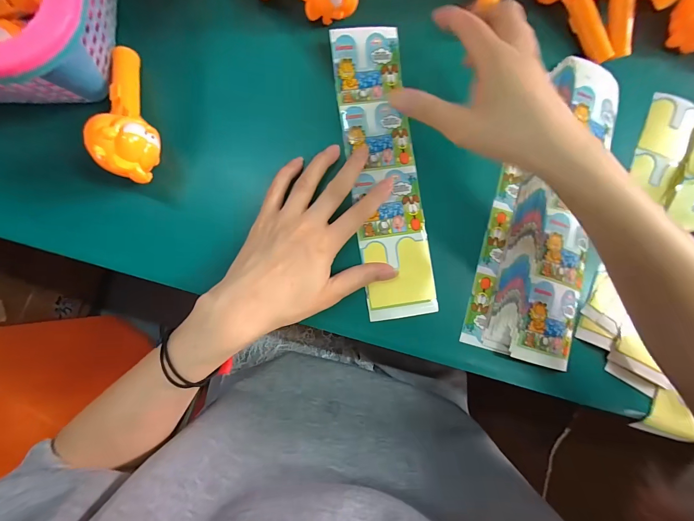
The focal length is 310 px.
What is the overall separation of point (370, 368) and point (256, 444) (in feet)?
0.54

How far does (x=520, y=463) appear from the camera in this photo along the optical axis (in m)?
0.69

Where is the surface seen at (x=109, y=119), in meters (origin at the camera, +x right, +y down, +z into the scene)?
(-0.175, -0.104, 0.226)

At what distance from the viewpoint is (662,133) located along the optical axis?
31.0 centimetres

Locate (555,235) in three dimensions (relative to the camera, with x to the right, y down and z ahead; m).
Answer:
(0.184, -0.022, 0.272)

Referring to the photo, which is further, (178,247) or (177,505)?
(178,247)

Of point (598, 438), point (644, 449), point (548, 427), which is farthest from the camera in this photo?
point (548, 427)

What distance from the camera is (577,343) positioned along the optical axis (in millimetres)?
283

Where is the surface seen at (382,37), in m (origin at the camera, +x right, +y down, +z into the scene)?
(0.033, -0.204, 0.282)

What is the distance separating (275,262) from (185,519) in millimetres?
183

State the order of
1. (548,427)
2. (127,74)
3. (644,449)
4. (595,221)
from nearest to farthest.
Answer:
(595,221) → (127,74) → (644,449) → (548,427)

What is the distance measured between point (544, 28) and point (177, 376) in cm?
45.5

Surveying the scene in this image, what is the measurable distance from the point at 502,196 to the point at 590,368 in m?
0.18

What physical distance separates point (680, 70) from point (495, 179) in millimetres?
255

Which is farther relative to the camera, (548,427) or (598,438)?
(548,427)

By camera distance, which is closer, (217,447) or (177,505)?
(177,505)

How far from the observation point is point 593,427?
1.931 feet

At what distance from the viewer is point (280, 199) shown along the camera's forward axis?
0.848 feet

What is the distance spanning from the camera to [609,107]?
0.967 ft

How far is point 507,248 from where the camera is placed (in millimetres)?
284

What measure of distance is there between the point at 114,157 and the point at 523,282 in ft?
1.12

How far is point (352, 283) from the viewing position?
0.26m

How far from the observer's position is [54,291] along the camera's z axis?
753 mm
